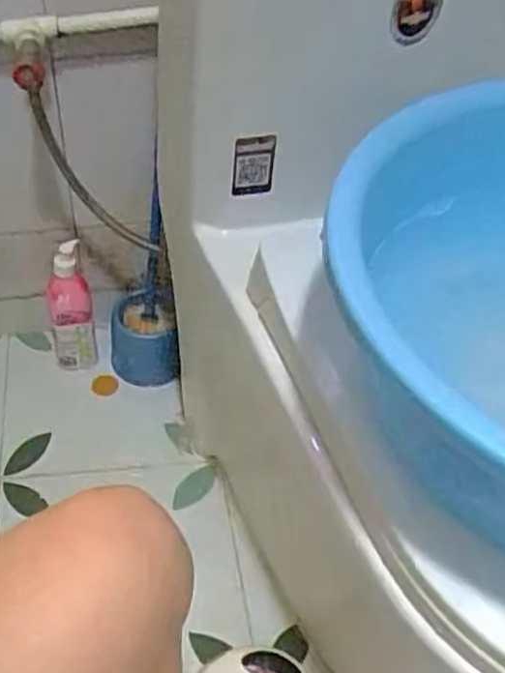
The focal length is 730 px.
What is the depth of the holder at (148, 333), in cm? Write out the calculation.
Endpoints: (142, 289), (142, 387)
Physical size: about 14.5 cm
Size in pixels = 387 - 289 = 98 px
Depth = focal length * physical size / size in pixels = 730 * 14.5 / 98 = 108.0 cm
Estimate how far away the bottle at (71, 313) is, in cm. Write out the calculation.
Endpoints: (60, 243), (80, 370)
Physical size: about 18.5 cm
Size in pixels = sqrt((80 - 60)^2 + (370 - 243)^2) = 129 px
Depth = focal length * physical size / size in pixels = 730 * 18.5 / 129 = 104.7 cm
